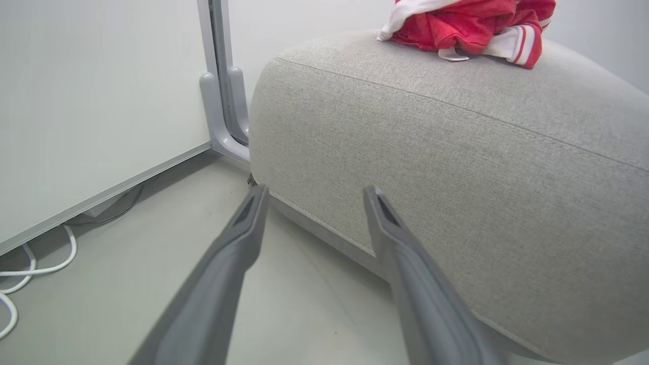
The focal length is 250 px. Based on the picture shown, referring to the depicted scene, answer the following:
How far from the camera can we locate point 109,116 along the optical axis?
1.374ft

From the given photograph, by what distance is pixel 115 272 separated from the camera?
1.373 feet

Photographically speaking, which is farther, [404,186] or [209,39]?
[209,39]

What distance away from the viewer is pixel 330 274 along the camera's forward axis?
0.460m

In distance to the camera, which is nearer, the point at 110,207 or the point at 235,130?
the point at 110,207

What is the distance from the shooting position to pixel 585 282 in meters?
0.207

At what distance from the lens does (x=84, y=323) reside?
0.350m

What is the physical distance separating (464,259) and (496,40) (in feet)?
0.840

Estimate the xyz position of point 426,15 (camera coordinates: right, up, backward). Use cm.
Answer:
(12.0, 18.9, -28.8)

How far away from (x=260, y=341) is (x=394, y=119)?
363mm

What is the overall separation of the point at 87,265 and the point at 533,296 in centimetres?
65.7

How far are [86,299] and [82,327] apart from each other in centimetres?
4.7

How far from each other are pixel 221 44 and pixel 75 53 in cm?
27.6

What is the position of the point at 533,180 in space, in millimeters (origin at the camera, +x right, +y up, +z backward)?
(180, -5, -209)

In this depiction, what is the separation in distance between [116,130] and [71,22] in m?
0.176

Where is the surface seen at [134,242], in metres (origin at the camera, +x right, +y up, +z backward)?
(-0.370, -0.130, -0.471)

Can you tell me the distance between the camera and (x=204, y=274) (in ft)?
0.216

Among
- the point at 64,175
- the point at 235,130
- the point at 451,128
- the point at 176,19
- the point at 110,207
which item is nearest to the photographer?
the point at 451,128

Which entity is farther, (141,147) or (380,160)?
(141,147)

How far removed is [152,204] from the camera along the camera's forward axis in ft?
1.808

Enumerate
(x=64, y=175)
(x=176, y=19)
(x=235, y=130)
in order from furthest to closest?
1. (x=235, y=130)
2. (x=176, y=19)
3. (x=64, y=175)

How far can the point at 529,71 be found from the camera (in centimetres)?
27.0

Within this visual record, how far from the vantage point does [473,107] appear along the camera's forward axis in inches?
9.22
